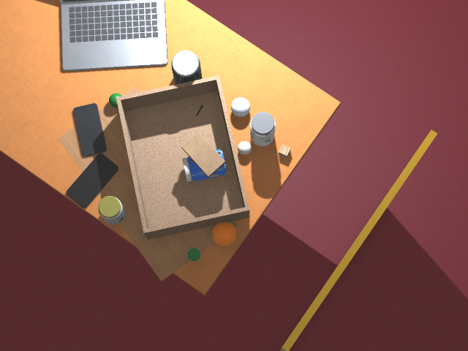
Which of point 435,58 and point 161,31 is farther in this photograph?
point 435,58

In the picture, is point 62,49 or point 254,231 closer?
point 62,49

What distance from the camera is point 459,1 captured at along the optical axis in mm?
4132

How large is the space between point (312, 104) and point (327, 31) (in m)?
1.005

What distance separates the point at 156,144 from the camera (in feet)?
10.333

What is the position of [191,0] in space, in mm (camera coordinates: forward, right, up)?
(4144, -162, 674)

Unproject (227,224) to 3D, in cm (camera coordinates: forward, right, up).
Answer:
(304.2, -2.0, -13.9)

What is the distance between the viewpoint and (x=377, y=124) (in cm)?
402.9

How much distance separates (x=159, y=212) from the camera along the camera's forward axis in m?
3.106

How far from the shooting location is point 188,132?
10.354ft

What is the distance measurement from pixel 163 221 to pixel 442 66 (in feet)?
4.901

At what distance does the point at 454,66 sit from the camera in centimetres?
407.6

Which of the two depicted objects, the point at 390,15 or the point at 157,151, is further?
the point at 390,15

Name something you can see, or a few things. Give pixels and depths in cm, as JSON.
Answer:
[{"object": "jar", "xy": [111, 210], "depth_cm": 300.2}]

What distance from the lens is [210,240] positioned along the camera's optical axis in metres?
3.089

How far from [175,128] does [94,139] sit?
23.7cm

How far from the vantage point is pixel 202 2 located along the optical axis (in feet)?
13.588

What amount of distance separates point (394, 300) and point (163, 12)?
139.2cm
